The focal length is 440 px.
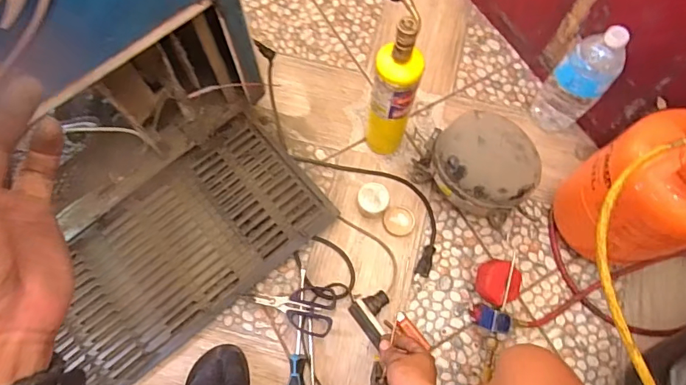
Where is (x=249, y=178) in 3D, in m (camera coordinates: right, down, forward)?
(-0.175, -0.026, 0.822)

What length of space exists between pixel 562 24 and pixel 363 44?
38.6 centimetres

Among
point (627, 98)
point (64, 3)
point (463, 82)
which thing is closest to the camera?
point (64, 3)

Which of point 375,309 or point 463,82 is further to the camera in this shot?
point 463,82

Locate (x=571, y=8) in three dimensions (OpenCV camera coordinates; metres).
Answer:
(0.400, -0.321, 0.771)

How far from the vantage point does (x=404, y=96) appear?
67.9cm

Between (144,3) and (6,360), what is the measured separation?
0.418 meters

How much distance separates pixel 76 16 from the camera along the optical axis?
445mm

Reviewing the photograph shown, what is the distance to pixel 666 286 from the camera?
2.575ft

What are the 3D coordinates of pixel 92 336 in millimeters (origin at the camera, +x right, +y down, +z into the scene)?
(-422, 242, 736)

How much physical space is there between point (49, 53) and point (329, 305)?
0.532m

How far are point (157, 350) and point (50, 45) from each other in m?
0.504

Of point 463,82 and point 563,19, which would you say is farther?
point 463,82

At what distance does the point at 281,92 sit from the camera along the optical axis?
912 millimetres

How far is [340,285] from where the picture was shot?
76.9cm

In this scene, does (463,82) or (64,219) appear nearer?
(64,219)

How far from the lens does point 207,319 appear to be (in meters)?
0.751

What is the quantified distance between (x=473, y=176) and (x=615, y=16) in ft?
1.171

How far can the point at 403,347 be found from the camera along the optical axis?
644 mm

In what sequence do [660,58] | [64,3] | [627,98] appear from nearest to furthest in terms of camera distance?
1. [64,3]
2. [660,58]
3. [627,98]

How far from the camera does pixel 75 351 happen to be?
72.5 centimetres

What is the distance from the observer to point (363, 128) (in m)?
0.890

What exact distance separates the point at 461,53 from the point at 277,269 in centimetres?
60.3
